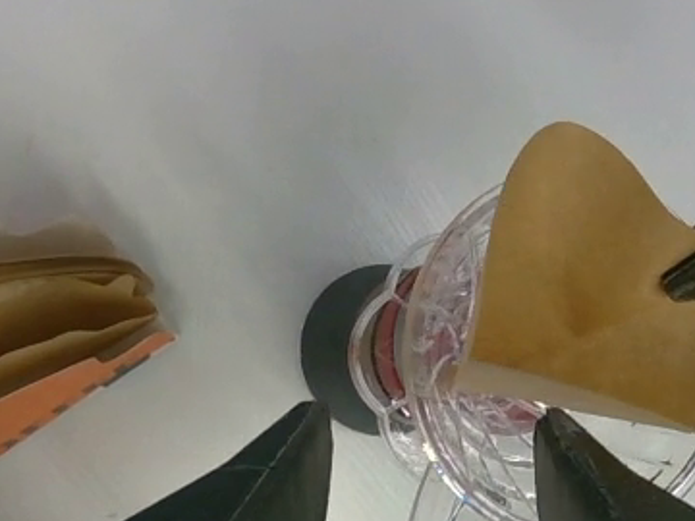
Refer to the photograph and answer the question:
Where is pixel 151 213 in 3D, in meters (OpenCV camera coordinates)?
(-0.096, -0.022, 0.386)

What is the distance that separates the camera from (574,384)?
17.9cm

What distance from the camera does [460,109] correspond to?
0.434 meters

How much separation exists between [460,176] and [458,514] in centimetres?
18.9

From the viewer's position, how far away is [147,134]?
39.1cm

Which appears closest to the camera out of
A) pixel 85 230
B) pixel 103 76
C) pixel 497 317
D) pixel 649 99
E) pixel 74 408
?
pixel 497 317

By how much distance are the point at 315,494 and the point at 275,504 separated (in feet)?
0.114

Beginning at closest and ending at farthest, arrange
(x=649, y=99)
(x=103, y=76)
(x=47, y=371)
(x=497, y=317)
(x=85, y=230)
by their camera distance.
1. (x=497, y=317)
2. (x=47, y=371)
3. (x=85, y=230)
4. (x=103, y=76)
5. (x=649, y=99)

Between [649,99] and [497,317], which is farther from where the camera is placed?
[649,99]

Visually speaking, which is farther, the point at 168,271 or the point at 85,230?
the point at 168,271

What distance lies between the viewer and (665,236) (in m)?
0.190

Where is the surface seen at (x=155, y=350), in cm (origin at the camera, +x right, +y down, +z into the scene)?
(-9.2, 4.4, 37.1)

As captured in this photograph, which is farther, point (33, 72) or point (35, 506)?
point (33, 72)

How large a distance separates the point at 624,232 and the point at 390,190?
237mm

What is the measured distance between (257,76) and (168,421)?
0.182 m

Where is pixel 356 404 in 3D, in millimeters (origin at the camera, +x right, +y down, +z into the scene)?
(5, 73, 380)

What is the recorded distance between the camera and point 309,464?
12.8 cm

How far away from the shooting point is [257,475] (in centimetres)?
10.4

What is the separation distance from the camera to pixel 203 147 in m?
0.397

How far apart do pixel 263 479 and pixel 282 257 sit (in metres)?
0.299

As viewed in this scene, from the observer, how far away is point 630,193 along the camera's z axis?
0.617 ft

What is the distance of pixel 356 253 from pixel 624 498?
322 millimetres

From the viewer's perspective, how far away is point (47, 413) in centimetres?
33.4
